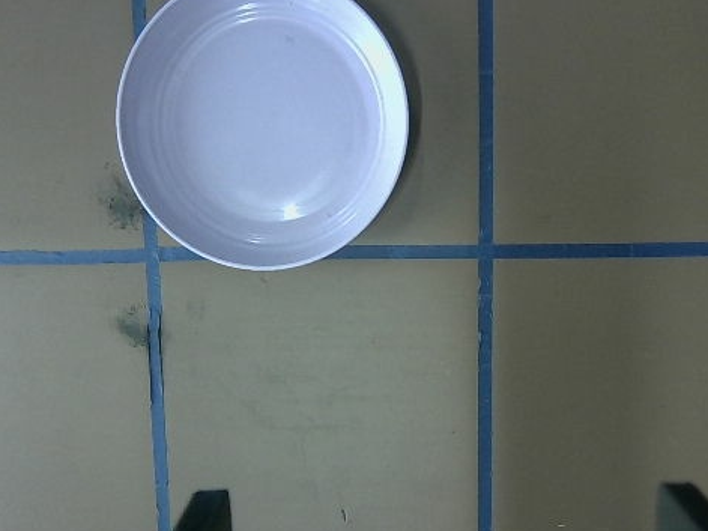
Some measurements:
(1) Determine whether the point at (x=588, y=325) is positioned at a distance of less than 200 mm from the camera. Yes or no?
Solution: No
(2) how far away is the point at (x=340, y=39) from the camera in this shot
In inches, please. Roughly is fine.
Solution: About 19 in.
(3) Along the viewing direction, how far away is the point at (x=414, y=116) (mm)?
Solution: 477 mm from the camera.
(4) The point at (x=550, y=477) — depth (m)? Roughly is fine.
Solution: 0.49 m.
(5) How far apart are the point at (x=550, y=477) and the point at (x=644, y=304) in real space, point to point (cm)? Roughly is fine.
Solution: That's roughly 14 cm.
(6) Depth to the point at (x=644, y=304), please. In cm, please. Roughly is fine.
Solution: Maybe 47 cm.
